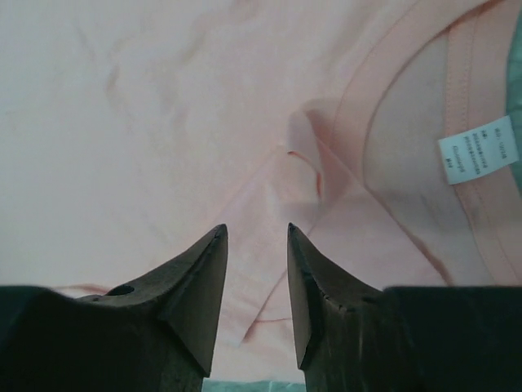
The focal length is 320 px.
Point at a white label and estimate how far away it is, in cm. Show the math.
Pixel: (482, 149)
Opposite edges: (471, 129), (487, 174)
Size in the image = sqrt((487 - 471)^2 + (174 - 129)^2) = 48 px
Real size: about 2.6 cm
Distance from the camera = focal length * real size / size in the image = 320 * 2.6 / 48 = 17.3 cm
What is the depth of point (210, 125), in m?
0.216
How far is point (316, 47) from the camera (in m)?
0.186
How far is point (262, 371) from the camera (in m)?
0.246
